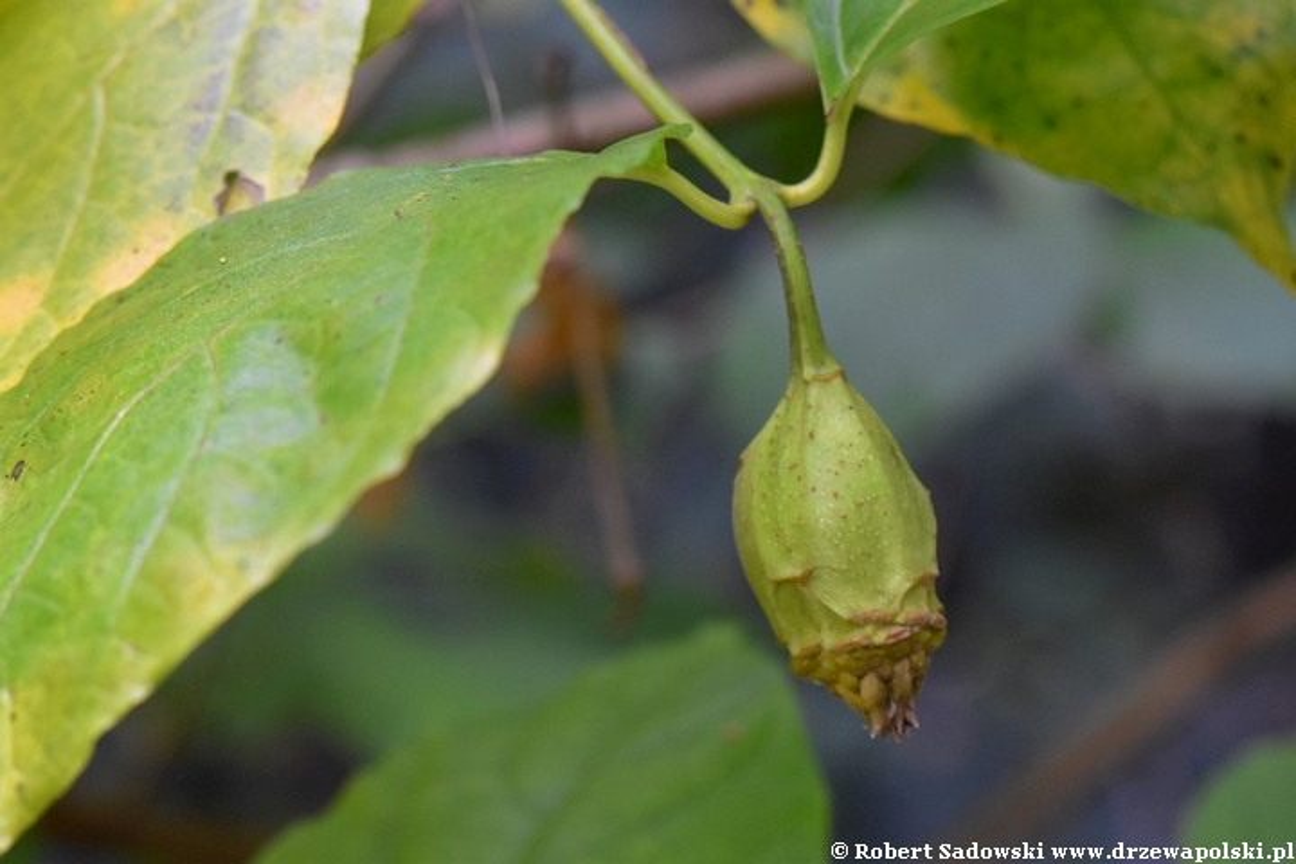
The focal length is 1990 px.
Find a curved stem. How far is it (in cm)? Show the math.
Pixel: (796, 290)
Opposite edges: (769, 184), (819, 377)
Size in pixels = √((819 - 769)² + (377 - 184)²) = 199 px
True size ≈ 2.0 cm
Distance = focal length · true size / size in pixels = 1990 · 2.0 / 199 = 20.0 cm
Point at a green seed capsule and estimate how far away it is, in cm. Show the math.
Pixel: (841, 549)
Opposite edges: (794, 377), (891, 733)
Size in pixels = √((891 - 794)² + (733 - 377)²) = 369 px
True size ≈ 3.7 cm
Distance = focal length · true size / size in pixels = 1990 · 3.7 / 369 = 20.0 cm
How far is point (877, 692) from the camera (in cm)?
20.1
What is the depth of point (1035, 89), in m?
0.24
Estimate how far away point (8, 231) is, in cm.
22.2
